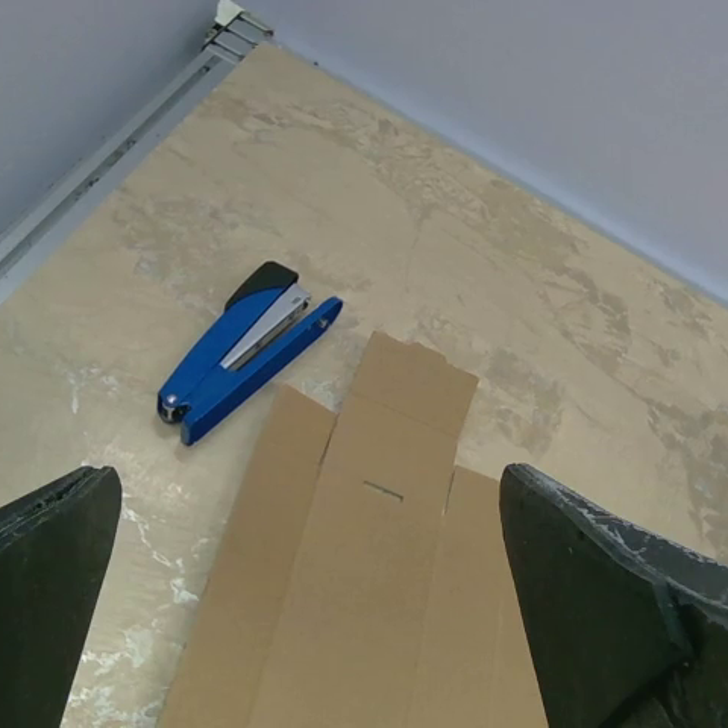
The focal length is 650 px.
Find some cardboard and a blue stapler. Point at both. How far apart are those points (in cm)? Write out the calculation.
Cardboard: at (360, 625), depth: about 38.9 cm
Blue stapler: at (261, 334), depth: about 44.2 cm
Offset in the image plane: about 18.8 cm
Depth offset = 44.2 - 38.9 = 5.3 cm
Distance = sqrt(offset in the image plane^2 + depth offset^2) = sqrt(18.8^2 + 5.3^2) = 19.5 cm
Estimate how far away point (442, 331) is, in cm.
53.1
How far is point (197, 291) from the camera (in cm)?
47.0
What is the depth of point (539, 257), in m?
0.621
